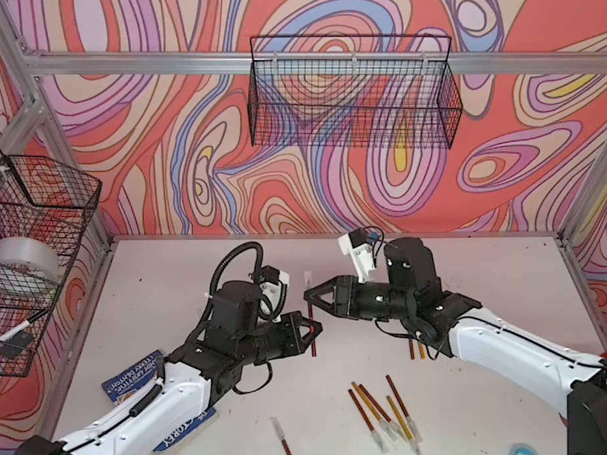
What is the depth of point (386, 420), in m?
0.917
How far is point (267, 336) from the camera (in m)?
0.718
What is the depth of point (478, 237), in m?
1.261
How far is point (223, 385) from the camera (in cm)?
61.7
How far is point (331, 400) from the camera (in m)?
0.946
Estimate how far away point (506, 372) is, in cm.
57.9
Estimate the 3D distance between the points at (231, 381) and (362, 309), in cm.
23.4
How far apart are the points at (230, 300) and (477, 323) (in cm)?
31.6
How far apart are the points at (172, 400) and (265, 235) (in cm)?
77.0
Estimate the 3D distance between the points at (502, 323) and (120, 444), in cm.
45.6
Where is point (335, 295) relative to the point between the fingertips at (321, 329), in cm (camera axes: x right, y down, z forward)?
2.1, -5.9, -5.6
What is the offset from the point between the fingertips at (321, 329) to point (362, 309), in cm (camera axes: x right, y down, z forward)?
6.3, -3.9, -7.6
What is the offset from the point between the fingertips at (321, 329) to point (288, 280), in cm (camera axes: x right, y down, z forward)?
-5.4, -8.5, -4.0
